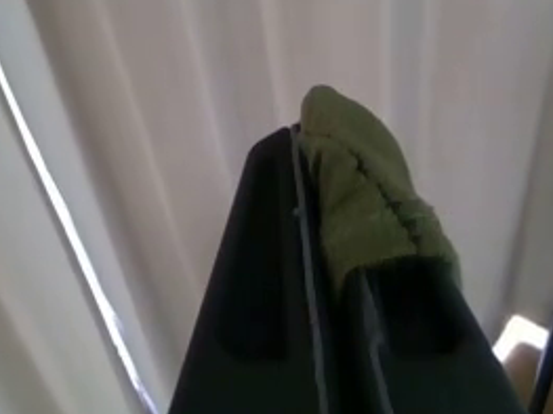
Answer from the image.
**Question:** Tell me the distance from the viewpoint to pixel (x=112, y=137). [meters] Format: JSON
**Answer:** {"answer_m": 0.761}

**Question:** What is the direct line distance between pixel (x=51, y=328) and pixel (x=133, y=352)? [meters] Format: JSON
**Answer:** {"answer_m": 0.130}

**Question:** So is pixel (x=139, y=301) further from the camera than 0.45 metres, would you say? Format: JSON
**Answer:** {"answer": true}

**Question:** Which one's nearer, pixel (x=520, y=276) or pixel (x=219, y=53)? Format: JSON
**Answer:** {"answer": "pixel (x=219, y=53)"}

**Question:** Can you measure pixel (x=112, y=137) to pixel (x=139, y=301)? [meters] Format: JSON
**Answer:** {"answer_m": 0.276}

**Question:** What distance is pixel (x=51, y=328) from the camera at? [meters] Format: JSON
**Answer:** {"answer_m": 0.937}

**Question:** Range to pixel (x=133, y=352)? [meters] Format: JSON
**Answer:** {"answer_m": 1.007}

